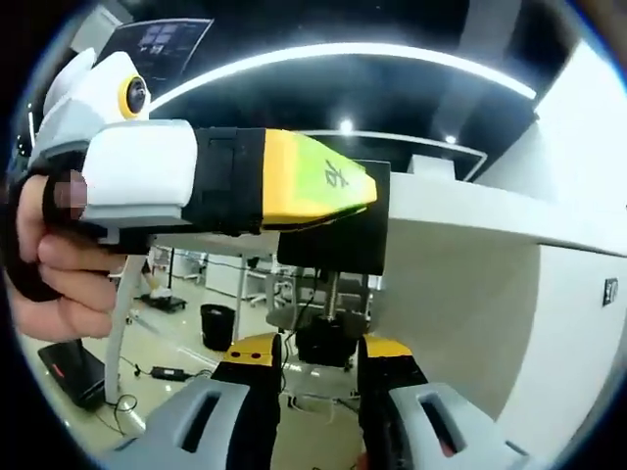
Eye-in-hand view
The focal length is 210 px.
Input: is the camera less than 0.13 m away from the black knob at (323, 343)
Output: yep
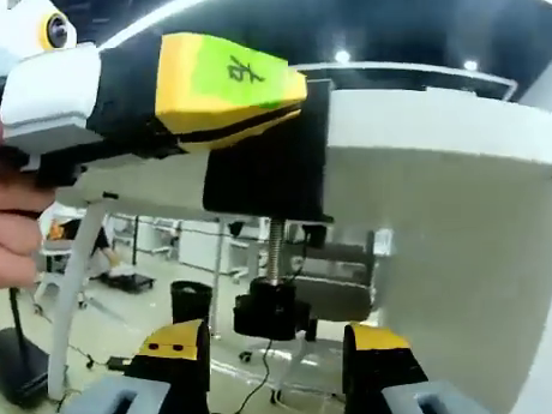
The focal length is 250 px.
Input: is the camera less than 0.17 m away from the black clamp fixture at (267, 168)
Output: yep
